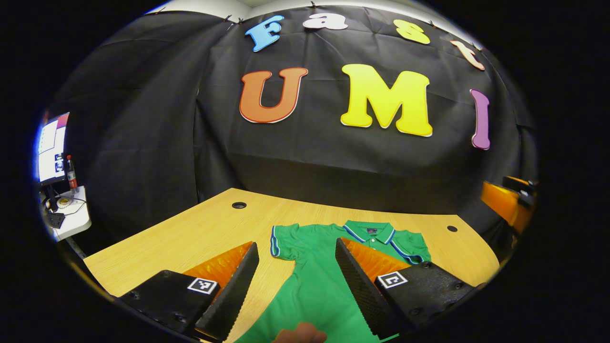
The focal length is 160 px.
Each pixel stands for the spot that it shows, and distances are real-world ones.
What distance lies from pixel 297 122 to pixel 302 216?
15.10 inches

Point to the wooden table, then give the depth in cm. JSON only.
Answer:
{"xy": [190, 238], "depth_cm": 29.4}

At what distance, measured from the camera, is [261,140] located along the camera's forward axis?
0.577m

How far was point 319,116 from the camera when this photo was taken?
0.511 m

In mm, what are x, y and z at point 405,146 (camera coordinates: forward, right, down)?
(430, 346, -106)

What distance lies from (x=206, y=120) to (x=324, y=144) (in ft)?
1.896

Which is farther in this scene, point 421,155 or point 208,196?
point 208,196

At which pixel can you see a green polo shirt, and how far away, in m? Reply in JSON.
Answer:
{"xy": [314, 286], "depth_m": 0.216}

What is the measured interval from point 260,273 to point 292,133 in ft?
1.672

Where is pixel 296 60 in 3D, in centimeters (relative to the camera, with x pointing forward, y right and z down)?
(47.8, -3.3, -55.1)

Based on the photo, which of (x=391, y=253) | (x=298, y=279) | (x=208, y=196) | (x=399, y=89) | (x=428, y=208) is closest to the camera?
(x=298, y=279)

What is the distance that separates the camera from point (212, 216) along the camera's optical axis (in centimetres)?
42.0

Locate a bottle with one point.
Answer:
(71, 174)

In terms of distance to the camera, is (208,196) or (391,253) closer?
(391,253)

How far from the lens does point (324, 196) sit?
0.574 m

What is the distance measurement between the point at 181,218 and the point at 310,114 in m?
0.616

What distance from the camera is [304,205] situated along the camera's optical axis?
566mm

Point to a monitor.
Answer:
(52,152)

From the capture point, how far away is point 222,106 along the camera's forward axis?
0.567 m

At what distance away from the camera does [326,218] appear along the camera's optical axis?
1.574 ft

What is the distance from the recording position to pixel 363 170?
1.636 feet
